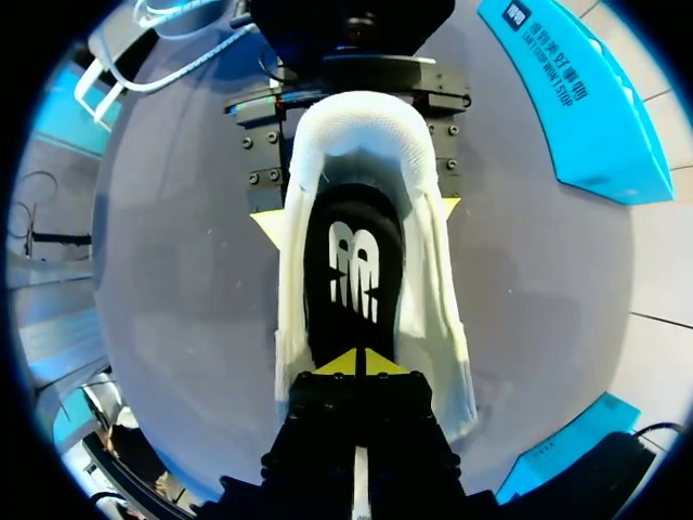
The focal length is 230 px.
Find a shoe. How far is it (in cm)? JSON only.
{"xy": [366, 273], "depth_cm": 10.9}
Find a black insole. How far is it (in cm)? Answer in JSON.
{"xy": [354, 249], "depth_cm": 10.8}
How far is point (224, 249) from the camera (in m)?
0.165
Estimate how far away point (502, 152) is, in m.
0.174
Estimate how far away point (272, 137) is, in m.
0.097
